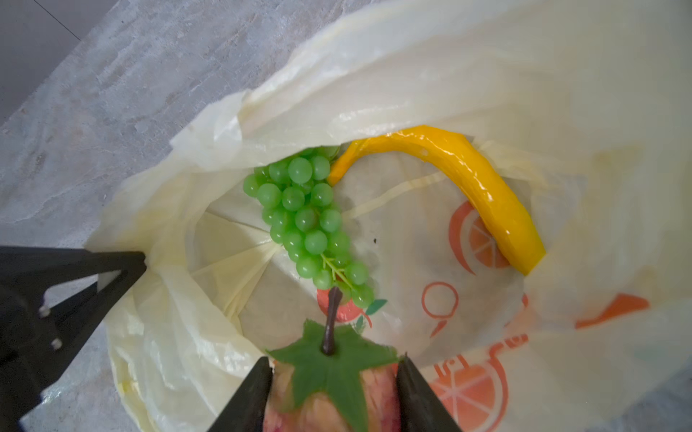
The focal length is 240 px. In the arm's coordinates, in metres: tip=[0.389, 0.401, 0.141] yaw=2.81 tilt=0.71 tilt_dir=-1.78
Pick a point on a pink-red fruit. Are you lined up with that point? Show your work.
Pink-red fruit: at (322, 409)
Going straight down, the gripper lands at: (330, 371)
Error right in the image ≈ 0.000 m
Error up in the image ≈ -0.001 m
Image right, in the arm's axes = (cos(yaw), sin(yaw)) = (cos(2.81), sin(2.81)) = (-0.946, 0.326)
Image up, in the arm's axes = (-sin(yaw), cos(yaw)) = (-0.326, -0.946)
Move = error right · image right + error up · image up = 0.000 · (-0.946, 0.326) + (-0.001) · (-0.326, -0.946) = (0.000, 0.001) m
Goal = tip + move = (0.389, 0.401) + (0.000, 0.001) = (0.389, 0.402) m
Distance to move = √(0.000² + 0.001²) = 0.001 m
Lined up (within 0.02 m)? 0.001 < 0.02, so yes
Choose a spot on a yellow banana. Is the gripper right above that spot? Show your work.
Yellow banana: at (487, 187)
Going straight down, the gripper lands at: (330, 371)
Error right in the image ≈ 0.111 m
Error up in the image ≈ 0.101 m
Image right, in the arm's axes = (cos(yaw), sin(yaw)) = (cos(2.81), sin(2.81)) = (-0.946, 0.326)
Image up, in the arm's axes = (-sin(yaw), cos(yaw)) = (-0.326, -0.946)
Move = error right · image right + error up · image up = 0.111 · (-0.946, 0.326) + 0.101 · (-0.326, -0.946) = (-0.138, -0.059) m
Goal = tip + move = (0.389, 0.401) + (-0.138, -0.059) = (0.251, 0.342) m
Distance to move = √((-0.138)² + (-0.059)²) = 0.150 m
Lined up (within 0.02 m)? 0.150 ≥ 0.02, so no
